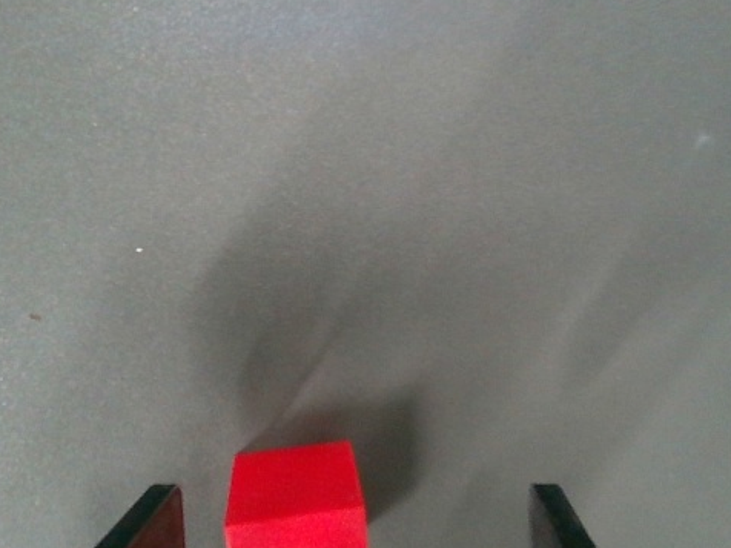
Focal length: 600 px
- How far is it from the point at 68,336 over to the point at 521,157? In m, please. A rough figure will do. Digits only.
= 0.13
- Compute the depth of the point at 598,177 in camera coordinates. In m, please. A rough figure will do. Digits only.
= 0.17
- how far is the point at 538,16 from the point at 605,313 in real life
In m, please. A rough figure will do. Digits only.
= 0.09
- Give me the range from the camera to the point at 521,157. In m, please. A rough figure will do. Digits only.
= 0.17
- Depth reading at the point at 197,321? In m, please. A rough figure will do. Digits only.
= 0.16
